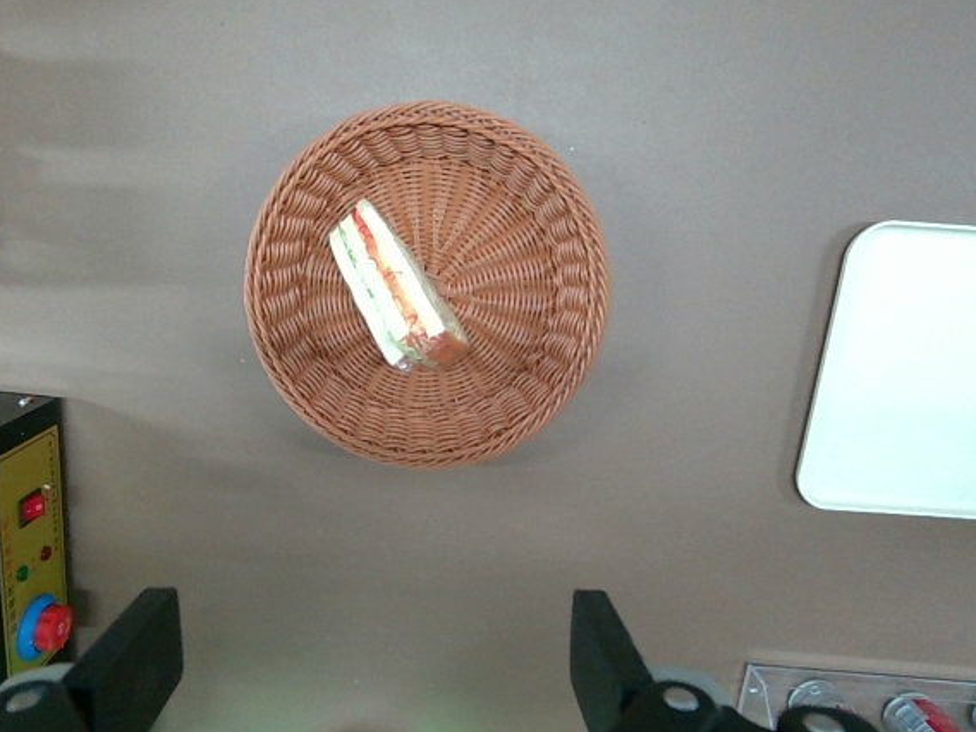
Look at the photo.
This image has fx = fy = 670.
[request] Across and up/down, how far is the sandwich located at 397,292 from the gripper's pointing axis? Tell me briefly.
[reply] It's 10 millimeters to the left and 66 millimeters up.
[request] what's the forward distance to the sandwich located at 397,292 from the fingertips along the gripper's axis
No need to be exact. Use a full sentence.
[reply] The sandwich located at 397,292 lies ahead of the gripper tips, along the gripper axis, by 343 millimeters.
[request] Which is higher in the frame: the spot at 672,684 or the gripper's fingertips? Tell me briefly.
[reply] In the frame, the gripper's fingertips appear higher than the spot at 672,684.
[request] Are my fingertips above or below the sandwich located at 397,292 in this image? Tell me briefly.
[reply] The fingertips appear below the sandwich located at 397,292 in the image.
